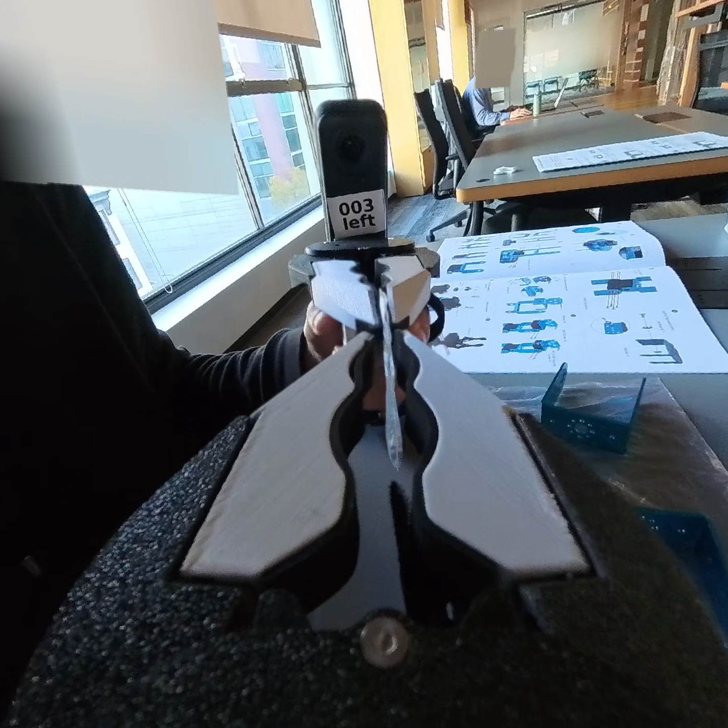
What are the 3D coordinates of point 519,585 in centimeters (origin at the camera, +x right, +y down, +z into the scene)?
(2.4, 3.3, 6.0)

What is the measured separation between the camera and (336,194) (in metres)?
0.281

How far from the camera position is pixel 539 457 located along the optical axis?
3.18 inches

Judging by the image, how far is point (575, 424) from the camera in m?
0.266

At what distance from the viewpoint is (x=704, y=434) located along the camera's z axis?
25.5 centimetres

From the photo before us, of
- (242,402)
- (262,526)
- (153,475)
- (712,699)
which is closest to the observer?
(712,699)

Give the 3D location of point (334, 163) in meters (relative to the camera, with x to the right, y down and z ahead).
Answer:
(-0.017, -0.127, 0.269)

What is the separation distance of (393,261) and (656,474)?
0.202 m

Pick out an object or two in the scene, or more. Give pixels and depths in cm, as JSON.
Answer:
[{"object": "plastic sheet", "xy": [691, 466], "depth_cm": 23.7}, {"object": "open manual", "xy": [591, 310], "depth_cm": 41.1}]

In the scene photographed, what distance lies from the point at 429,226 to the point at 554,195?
9.227 feet

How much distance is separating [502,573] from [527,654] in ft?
0.044

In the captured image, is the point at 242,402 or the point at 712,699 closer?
the point at 712,699

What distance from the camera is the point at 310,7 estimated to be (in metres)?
3.113

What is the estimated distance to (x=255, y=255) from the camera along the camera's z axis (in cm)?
262.7

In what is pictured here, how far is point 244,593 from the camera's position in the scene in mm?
61

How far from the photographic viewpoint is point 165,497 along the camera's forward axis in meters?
0.077

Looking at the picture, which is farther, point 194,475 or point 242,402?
point 242,402

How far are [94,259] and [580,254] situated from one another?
0.508m
